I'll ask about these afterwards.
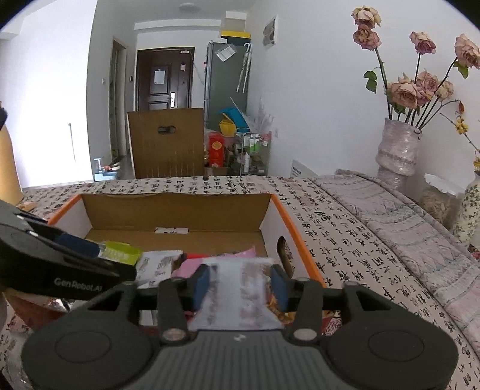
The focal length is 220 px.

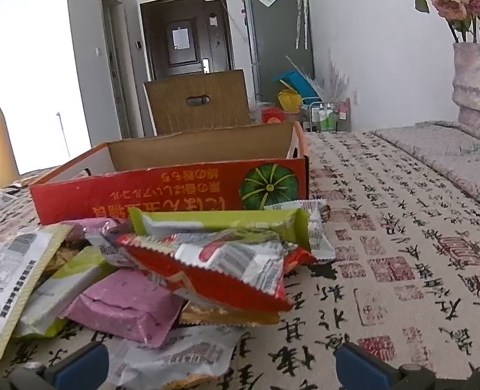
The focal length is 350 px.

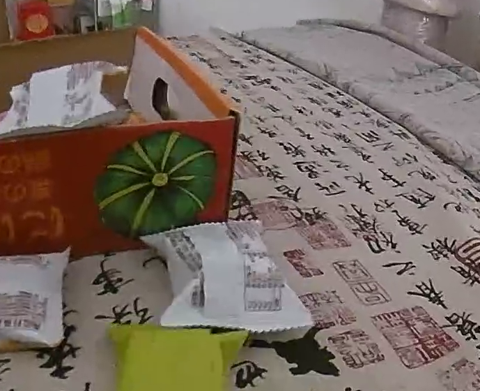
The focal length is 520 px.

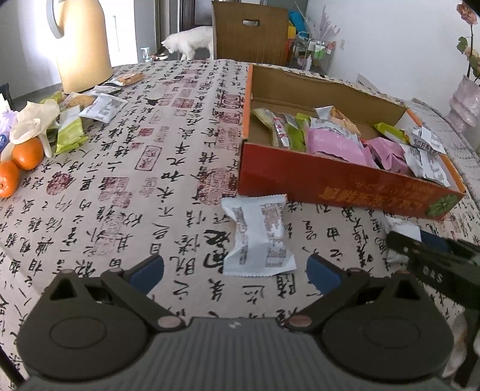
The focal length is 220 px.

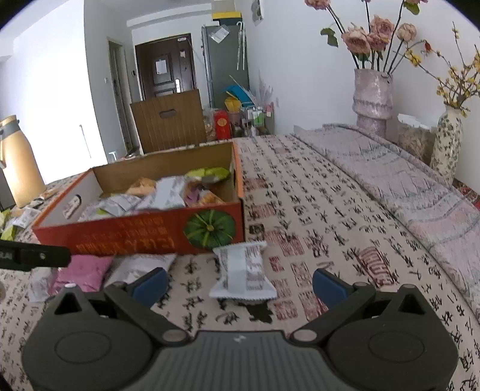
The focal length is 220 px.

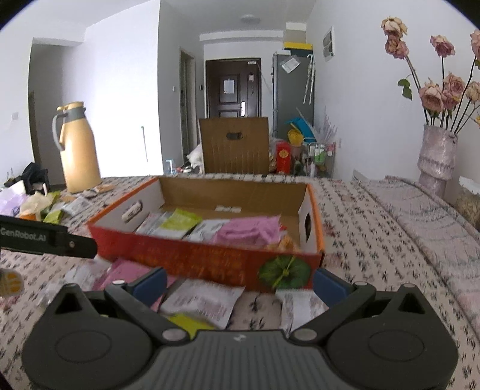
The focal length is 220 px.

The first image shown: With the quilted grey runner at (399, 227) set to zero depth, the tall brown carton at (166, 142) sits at 61.4cm.
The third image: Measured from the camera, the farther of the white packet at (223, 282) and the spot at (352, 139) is the spot at (352, 139).
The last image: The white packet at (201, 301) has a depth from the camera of 23.0cm.
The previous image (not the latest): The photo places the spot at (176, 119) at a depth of 110.9cm.
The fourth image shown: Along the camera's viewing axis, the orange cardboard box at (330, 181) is 20.4cm out.
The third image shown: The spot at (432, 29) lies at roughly 70.0cm from the camera.
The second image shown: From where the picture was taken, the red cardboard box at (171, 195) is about 35.9cm away.
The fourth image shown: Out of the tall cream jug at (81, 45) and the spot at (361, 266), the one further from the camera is the tall cream jug at (81, 45).
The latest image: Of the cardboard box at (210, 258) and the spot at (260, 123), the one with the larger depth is the spot at (260, 123).
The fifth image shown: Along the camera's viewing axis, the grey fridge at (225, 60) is 245.0cm out.
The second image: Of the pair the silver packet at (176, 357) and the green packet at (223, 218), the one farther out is the green packet.
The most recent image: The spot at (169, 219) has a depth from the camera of 37.5cm.
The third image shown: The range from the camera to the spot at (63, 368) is 18.8cm.
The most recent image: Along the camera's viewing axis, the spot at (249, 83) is 411.6cm out.
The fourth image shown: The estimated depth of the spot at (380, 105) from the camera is 33.6cm.
